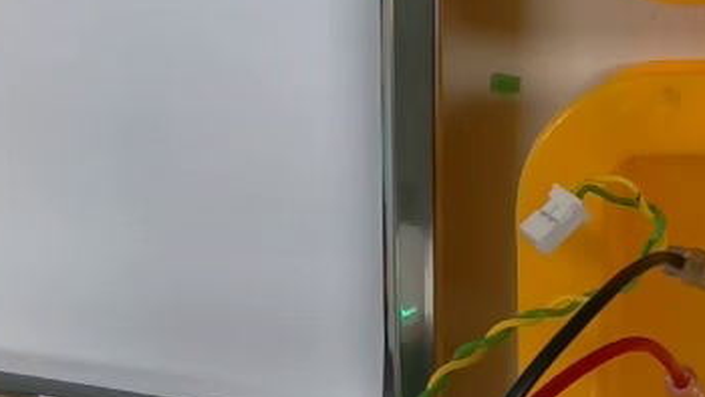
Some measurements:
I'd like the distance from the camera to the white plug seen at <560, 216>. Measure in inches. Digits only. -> 5.6
